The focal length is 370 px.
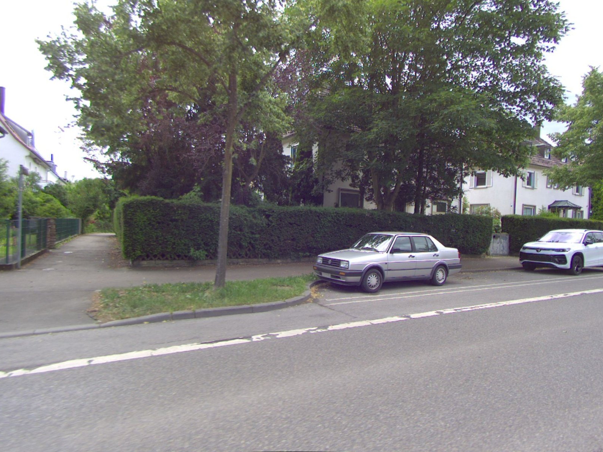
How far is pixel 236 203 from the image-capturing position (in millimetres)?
12404

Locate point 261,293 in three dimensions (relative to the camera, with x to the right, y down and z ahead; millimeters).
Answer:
(-790, 1264, 7224)

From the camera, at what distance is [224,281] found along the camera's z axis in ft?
27.1

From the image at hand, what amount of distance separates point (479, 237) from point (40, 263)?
17417 mm

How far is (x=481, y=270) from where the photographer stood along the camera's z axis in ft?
43.7

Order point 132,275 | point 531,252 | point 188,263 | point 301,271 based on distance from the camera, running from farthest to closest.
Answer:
point 531,252
point 188,263
point 301,271
point 132,275

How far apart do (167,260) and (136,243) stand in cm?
109

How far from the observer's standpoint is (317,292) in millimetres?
8295

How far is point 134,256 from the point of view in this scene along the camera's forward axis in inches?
421

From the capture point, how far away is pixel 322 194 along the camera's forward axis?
2199 centimetres

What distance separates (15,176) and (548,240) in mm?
17581

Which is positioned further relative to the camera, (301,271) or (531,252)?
(531,252)

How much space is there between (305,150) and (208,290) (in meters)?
14.6

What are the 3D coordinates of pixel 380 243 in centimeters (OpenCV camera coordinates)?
(193, 41, 912)

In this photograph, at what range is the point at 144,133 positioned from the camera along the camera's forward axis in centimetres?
1100

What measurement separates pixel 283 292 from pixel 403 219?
9199 millimetres

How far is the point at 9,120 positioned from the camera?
33157mm

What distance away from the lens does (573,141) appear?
1883 centimetres

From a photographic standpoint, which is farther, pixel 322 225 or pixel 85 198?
pixel 85 198

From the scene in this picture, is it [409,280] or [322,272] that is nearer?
[322,272]

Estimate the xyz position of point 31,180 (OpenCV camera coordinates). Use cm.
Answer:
(-2093, -338, 2844)

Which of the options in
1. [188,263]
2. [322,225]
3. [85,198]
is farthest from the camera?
[85,198]

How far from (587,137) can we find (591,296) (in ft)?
42.6
